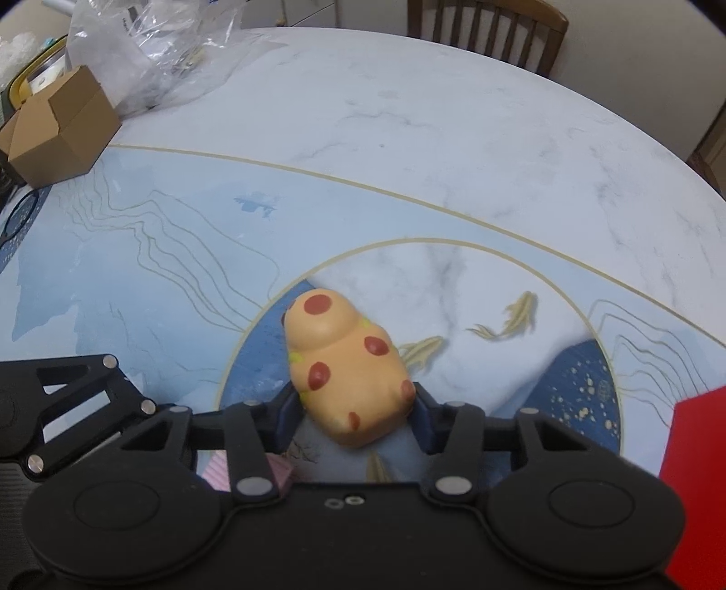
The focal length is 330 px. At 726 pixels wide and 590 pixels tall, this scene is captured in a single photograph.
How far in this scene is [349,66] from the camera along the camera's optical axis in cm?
30.4

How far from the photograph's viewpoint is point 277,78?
0.302m

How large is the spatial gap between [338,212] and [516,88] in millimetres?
273

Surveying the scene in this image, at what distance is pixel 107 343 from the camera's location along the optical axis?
0.189 metres

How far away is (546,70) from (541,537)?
41.84 inches

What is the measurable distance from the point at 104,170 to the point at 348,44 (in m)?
0.329

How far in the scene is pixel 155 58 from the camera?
0.277 m

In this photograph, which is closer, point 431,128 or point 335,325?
point 335,325

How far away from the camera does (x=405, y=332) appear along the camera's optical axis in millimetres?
185

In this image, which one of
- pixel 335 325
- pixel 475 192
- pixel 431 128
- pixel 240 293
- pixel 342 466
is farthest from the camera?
pixel 431 128

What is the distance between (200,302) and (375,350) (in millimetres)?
131

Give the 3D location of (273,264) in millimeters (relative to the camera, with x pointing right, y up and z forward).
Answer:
(-51, 29, 206)

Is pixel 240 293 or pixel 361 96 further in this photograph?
pixel 361 96

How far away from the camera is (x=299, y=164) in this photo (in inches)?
9.47

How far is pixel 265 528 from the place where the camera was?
46 millimetres

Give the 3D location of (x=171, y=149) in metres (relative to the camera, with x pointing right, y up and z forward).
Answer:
(-0.177, 0.155, 0.264)

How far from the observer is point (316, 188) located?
0.230 m
